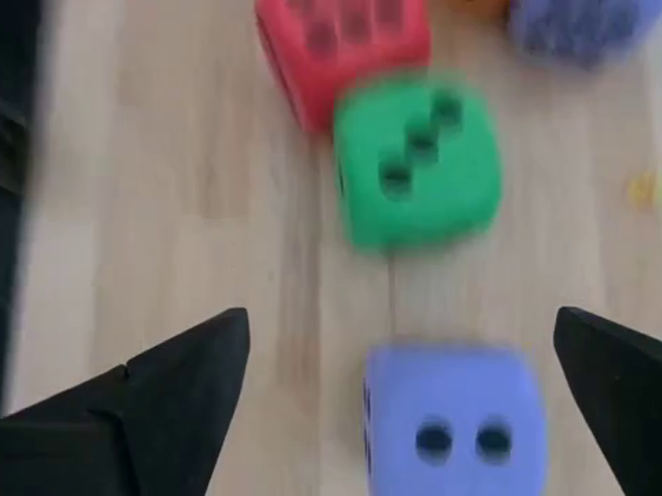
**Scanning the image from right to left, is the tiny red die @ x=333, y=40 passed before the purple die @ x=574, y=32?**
No

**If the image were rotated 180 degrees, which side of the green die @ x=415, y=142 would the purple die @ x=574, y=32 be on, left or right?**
Left

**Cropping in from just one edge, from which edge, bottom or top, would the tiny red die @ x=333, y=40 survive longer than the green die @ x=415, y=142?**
Bottom

